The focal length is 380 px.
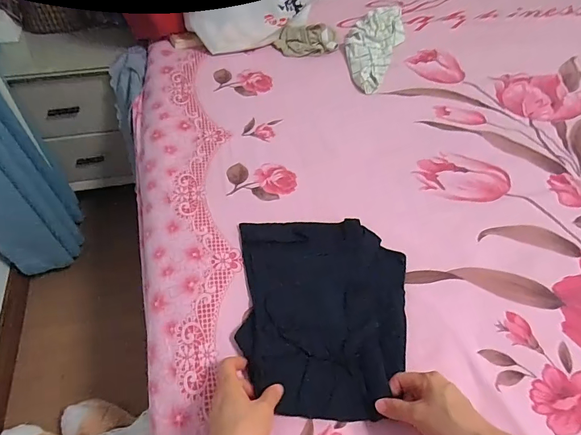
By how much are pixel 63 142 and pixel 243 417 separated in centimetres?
94.5

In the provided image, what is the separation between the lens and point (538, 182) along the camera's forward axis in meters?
0.751

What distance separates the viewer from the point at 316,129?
2.618 feet

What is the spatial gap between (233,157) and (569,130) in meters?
0.716

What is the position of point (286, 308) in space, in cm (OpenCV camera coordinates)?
(-0.6, 13.5, 56.9)

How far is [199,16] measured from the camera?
818mm

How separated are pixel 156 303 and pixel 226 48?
0.600 metres

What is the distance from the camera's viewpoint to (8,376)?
38.34 inches

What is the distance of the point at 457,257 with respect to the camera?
65.8 cm

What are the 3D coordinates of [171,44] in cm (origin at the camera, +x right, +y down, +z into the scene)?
(-27.1, -39.8, 87.9)

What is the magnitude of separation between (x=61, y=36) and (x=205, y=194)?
707mm

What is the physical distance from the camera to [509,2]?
1083mm

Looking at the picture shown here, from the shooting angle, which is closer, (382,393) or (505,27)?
(382,393)

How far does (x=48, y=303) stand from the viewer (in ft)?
3.664

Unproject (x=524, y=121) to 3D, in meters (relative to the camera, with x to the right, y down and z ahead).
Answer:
(0.512, -0.211, 0.840)

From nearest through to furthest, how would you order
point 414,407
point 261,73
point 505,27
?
point 414,407 < point 261,73 < point 505,27

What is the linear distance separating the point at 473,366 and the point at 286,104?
60.4 cm

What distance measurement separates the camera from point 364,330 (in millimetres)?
554

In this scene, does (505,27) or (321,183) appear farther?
(505,27)

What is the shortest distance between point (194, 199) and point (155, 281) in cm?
15.9

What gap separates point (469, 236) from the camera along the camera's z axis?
683 millimetres

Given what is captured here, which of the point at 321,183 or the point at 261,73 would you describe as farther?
the point at 261,73

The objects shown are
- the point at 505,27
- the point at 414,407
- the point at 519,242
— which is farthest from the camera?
the point at 505,27
